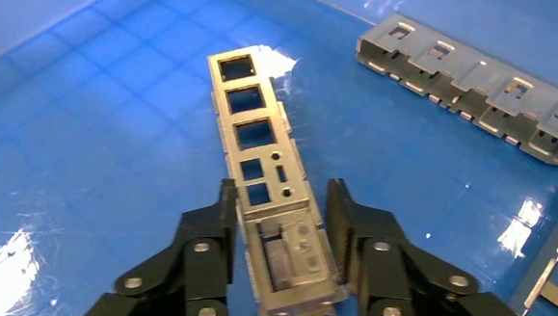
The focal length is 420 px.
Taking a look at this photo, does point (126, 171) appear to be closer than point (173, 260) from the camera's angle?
No

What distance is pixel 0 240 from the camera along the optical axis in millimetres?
186

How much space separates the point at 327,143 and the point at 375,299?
125mm

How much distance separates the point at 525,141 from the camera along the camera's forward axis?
0.660 feet

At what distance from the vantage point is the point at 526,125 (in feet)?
0.646

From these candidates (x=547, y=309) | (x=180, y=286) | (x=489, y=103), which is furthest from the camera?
(x=489, y=103)

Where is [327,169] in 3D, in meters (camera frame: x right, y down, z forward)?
(0.023, 0.006, 0.208)

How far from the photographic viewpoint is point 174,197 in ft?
0.656

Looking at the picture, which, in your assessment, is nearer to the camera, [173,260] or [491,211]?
[173,260]

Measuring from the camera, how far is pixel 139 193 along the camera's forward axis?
20.1cm

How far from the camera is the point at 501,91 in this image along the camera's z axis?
0.206m

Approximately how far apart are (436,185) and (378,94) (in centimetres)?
6.2

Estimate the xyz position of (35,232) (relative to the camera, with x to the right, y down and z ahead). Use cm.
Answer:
(-11.5, 3.5, 18.9)

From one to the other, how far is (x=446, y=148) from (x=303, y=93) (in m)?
0.080

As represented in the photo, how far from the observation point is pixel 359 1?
26.5cm

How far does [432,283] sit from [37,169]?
19.6cm

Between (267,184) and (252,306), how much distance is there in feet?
0.169

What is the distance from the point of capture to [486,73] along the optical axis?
0.700 feet

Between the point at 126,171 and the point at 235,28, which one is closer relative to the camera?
the point at 126,171

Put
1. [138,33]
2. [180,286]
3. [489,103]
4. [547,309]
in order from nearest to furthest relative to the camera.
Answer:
[180,286], [547,309], [489,103], [138,33]

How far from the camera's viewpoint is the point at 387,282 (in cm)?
10.4

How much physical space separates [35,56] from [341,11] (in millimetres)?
195

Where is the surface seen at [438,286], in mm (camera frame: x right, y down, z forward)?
(40, 32, 105)
